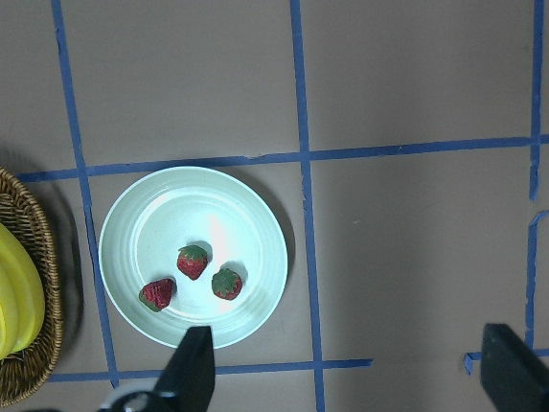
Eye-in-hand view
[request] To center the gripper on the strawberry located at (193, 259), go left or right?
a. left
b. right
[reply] a.
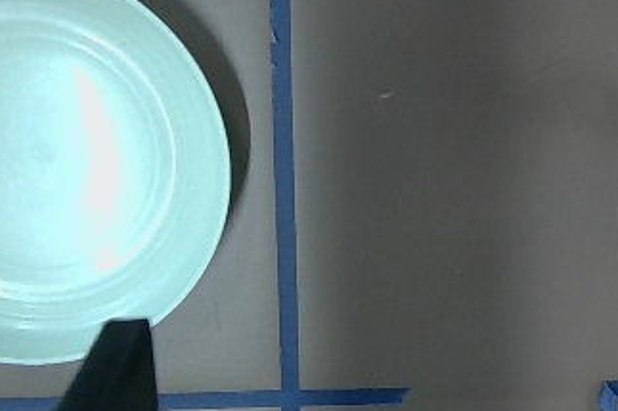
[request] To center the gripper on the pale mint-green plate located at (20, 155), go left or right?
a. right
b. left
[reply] b.
